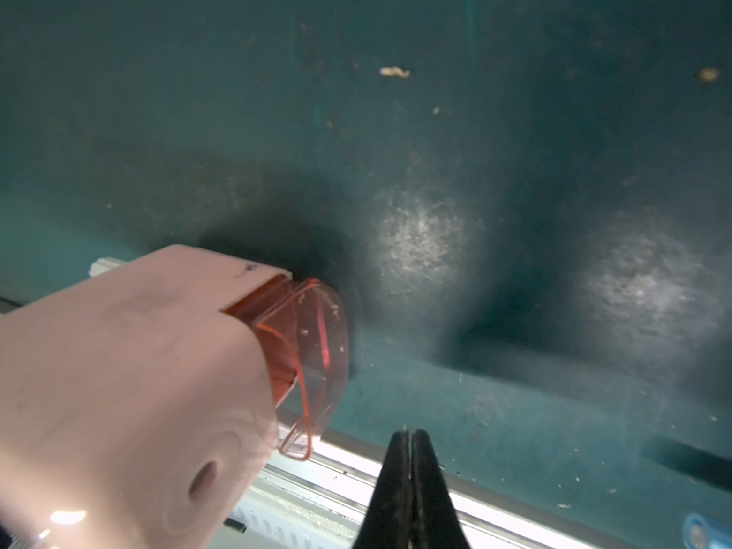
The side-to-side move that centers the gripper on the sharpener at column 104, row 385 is 2.5 in to the left.
